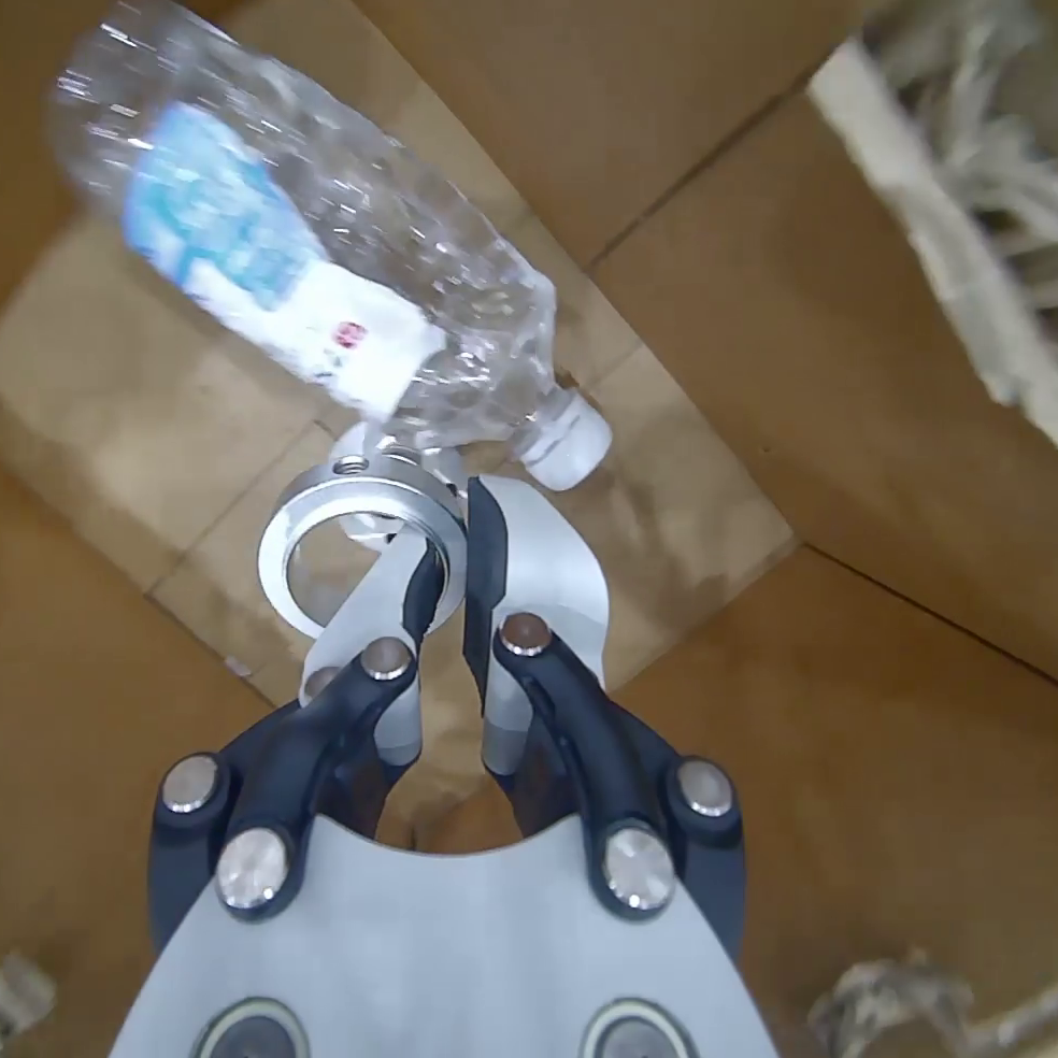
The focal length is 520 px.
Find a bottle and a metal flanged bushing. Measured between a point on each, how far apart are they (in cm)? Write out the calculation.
Bottle: pixel (300, 224), depth ≈ 14.0 cm
Metal flanged bushing: pixel (386, 484), depth ≈ 13.3 cm
Gap across the image ≈ 7.7 cm
Depth gap = 14.0 − 13.3 = 0.7 cm
Total distance = √(gap across the image² + depth gap²) = √(7.7² + 0.7²) = 7.7 cm
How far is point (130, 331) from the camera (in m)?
0.195
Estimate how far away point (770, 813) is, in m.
0.142
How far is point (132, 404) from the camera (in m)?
0.202
